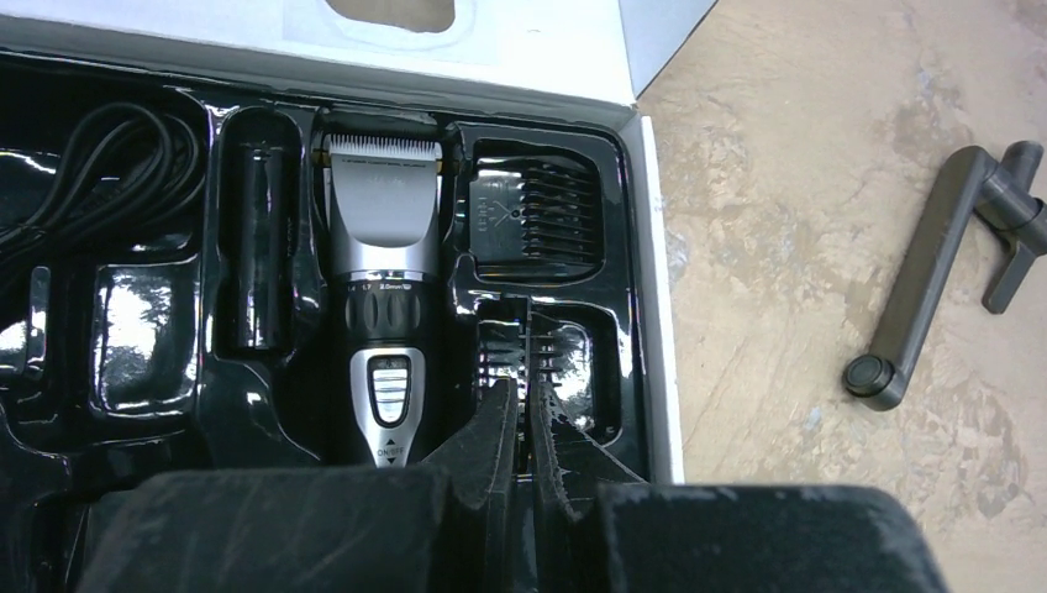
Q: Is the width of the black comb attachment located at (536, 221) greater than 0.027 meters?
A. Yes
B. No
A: A.
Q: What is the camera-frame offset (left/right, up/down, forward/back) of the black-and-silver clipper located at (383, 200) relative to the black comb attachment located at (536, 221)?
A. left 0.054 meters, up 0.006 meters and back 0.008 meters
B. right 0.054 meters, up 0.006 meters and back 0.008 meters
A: A.
